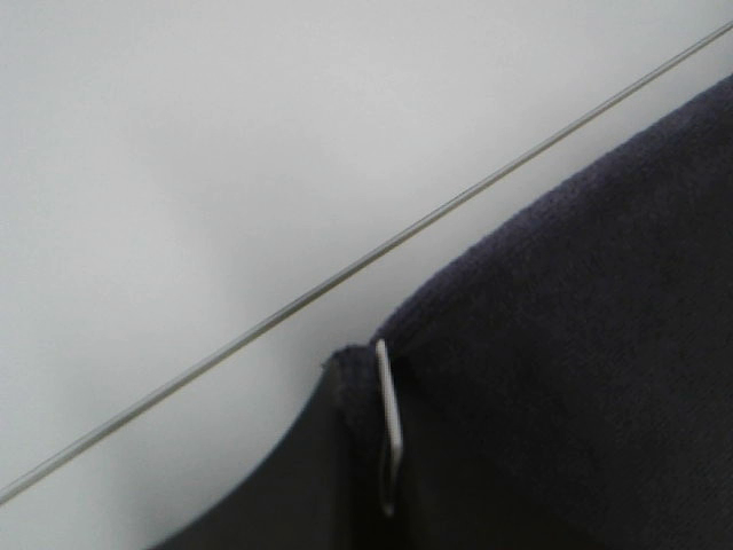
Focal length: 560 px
[request] Which one's further back, the white tag located at x=389, y=427 or the spot at pixel x=596, y=21? Tell me briefly.
[reply] The spot at pixel x=596, y=21, by depth.
[request] Which sits further from the lens, the spot at pixel x=455, y=22 or the spot at pixel x=253, y=406? Tell me briefly.
[reply] The more distant is the spot at pixel x=455, y=22.
[request] Which would the camera see as farther away: the spot at pixel x=321, y=503 or the spot at pixel x=410, y=102? Tell me briefly.
[reply] I'd go with the spot at pixel x=410, y=102.
[request] If I'm looking through this camera, how far away is the spot at pixel x=354, y=85, in cm? Tell me briefly.
[reply] 26.5cm or so.
